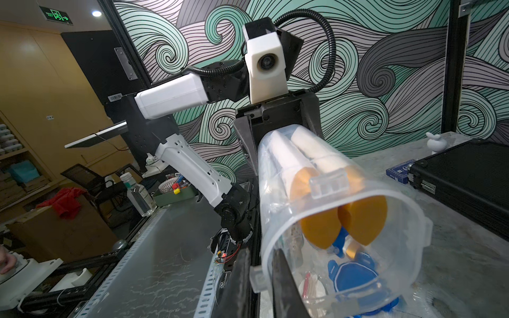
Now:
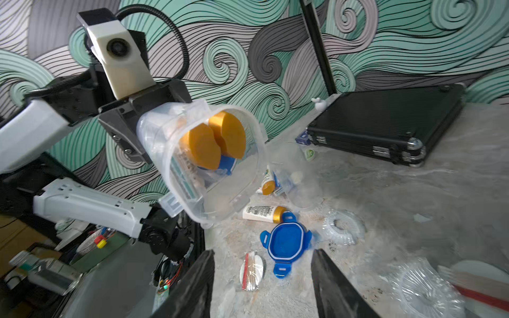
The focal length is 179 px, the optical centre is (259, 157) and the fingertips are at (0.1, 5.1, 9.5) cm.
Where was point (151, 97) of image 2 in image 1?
[280, 108]
